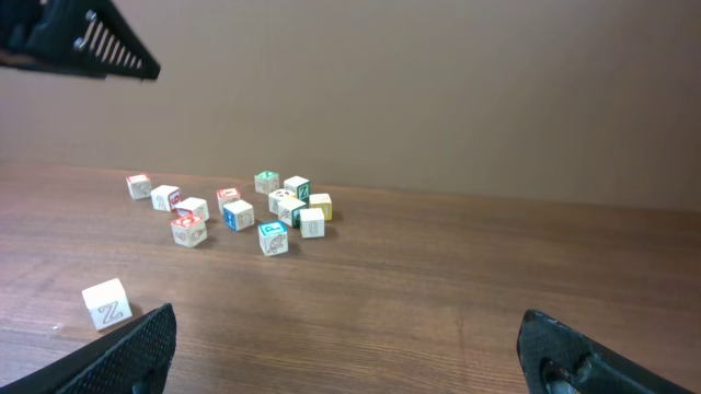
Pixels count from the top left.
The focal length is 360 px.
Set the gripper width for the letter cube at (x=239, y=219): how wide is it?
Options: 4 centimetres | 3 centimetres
4 centimetres
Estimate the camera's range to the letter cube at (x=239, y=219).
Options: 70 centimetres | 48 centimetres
48 centimetres
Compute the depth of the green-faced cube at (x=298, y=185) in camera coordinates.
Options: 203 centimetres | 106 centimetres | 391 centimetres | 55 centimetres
55 centimetres
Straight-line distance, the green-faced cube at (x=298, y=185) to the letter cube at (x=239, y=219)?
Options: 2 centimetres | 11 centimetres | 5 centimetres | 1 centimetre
11 centimetres
